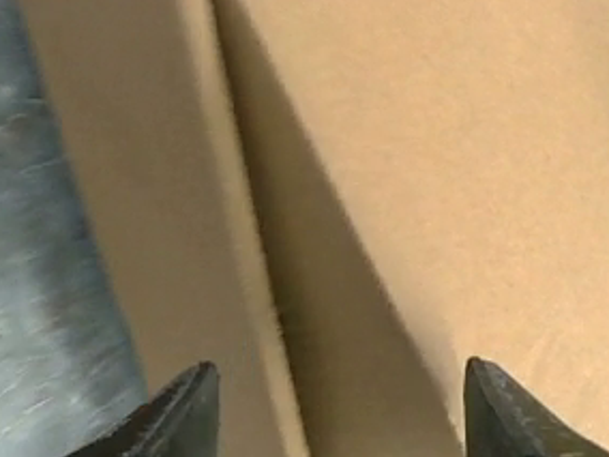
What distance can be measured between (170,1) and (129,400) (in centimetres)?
11.9

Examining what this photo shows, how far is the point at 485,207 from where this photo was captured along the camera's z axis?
17.9 cm

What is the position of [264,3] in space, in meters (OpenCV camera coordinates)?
(-0.006, -0.037, 0.140)

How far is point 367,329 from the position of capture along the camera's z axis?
0.512ft

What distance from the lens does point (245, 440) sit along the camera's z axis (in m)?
0.18

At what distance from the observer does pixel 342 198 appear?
0.15 meters

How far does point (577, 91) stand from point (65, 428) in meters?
0.15

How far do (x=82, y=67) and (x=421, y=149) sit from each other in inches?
2.81

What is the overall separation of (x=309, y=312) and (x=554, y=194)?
0.08 m

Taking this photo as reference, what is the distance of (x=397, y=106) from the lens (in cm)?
16.1

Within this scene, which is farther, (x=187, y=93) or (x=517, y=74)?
(x=517, y=74)

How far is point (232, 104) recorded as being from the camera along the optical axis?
0.488 ft

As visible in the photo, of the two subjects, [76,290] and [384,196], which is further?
[76,290]

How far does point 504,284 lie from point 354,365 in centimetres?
4.2

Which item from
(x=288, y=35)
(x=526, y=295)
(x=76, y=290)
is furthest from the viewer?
(x=76, y=290)

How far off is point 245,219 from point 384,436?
51 mm

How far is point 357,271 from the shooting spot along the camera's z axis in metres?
0.15

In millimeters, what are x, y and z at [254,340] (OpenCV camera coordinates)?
(-10, 22, 162)

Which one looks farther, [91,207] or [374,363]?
[91,207]

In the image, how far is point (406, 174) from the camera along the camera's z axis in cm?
16.0

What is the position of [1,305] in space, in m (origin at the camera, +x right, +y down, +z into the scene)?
(-0.070, 0.018, 0.198)

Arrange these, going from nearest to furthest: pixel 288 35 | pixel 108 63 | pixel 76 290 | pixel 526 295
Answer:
pixel 288 35 → pixel 108 63 → pixel 526 295 → pixel 76 290

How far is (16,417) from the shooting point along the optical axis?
7.97 inches
